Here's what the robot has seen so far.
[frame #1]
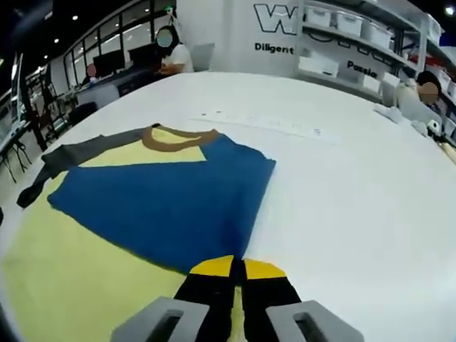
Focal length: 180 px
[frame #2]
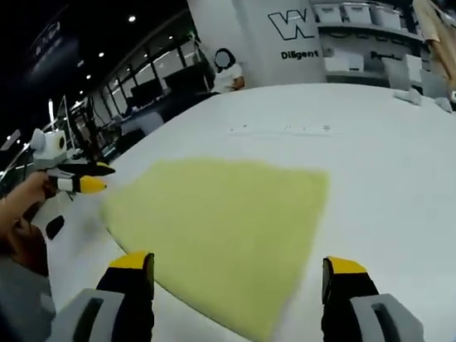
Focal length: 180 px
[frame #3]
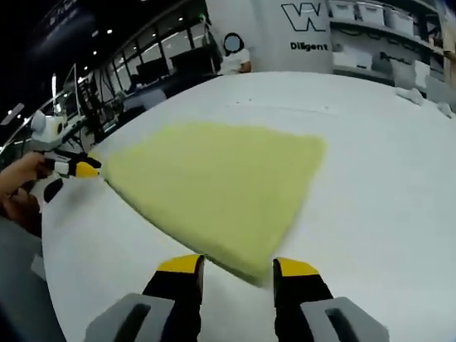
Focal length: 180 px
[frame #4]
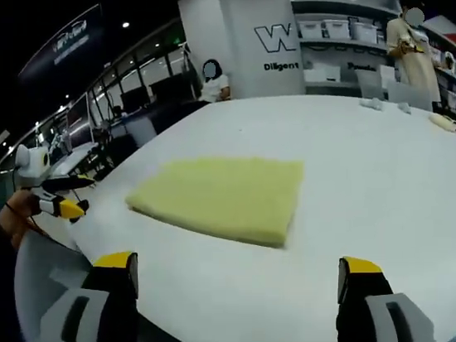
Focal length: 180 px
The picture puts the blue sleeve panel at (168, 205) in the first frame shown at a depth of 16.3 centimetres.
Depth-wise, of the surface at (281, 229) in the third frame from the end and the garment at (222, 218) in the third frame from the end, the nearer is the surface at (281, 229) in the third frame from the end.
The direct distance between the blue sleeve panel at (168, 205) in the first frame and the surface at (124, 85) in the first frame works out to 209.6 centimetres.
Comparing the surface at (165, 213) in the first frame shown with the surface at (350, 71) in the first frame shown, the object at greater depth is the surface at (350, 71) in the first frame shown.
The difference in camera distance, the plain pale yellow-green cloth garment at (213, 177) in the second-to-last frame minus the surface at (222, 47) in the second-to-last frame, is -177.5 centimetres.
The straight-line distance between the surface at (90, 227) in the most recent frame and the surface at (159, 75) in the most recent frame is 410.4 centimetres.
